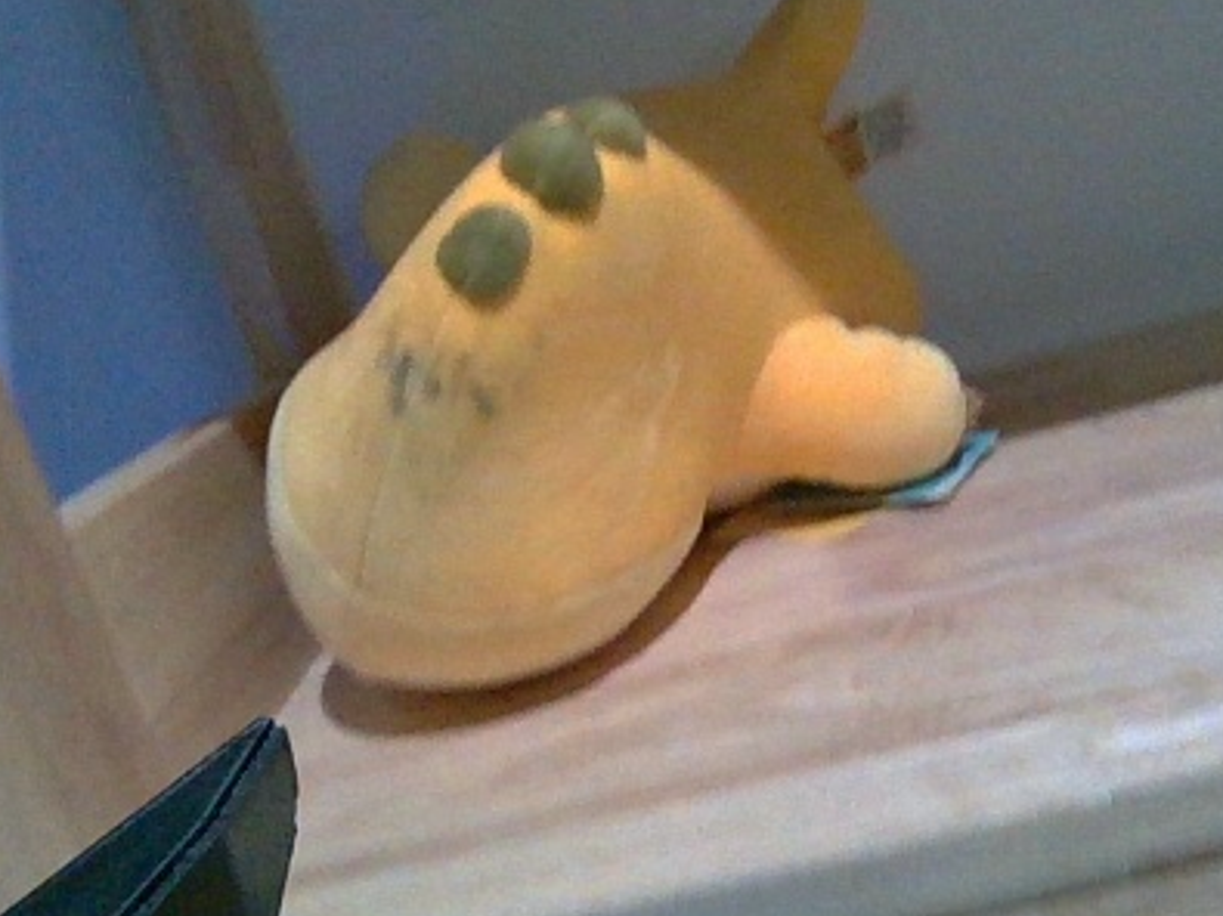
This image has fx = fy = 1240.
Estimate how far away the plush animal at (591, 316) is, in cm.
28.9
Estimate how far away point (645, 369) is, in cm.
27.8
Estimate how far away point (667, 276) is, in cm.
28.0
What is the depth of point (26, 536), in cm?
23.3
